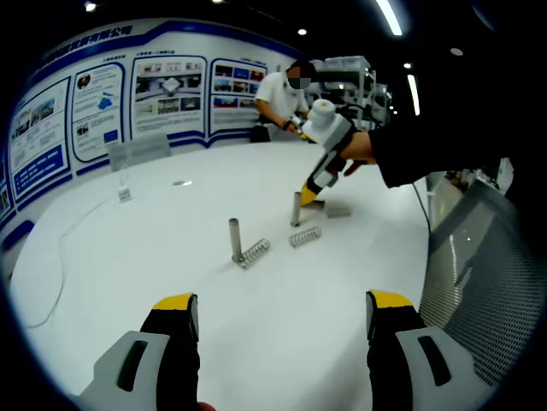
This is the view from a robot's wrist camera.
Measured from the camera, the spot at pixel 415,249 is 24.5 cm away.
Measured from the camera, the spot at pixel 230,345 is 12.3 cm away.
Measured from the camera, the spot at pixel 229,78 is 193.4 cm away.
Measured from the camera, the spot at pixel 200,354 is 10.9 cm away.
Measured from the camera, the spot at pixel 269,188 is 45.5 cm away.
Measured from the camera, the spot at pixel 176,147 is 188.2 cm away.
